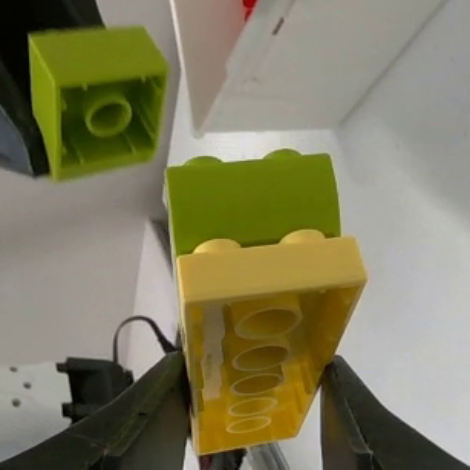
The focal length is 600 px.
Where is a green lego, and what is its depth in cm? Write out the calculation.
Pixel: (97, 78)
Edges: (95, 27), (105, 168)
Size in pixels = √((105 − 95)² + (168 − 27)²) = 141 px
Real size ≈ 3.6 cm
Distance = focal length × real size ÷ size in pixels = 600 × 3.6 ÷ 141 = 15.3 cm
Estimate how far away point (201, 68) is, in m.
0.380
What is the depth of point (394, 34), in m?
0.305
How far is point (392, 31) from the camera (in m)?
0.304
